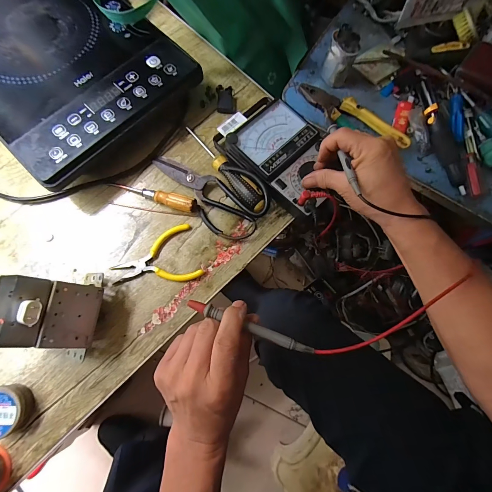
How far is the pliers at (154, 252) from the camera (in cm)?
39.1
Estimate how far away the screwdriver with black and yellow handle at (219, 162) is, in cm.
42.1
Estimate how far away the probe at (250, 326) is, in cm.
26.8
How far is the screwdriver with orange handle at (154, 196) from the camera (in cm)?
41.0
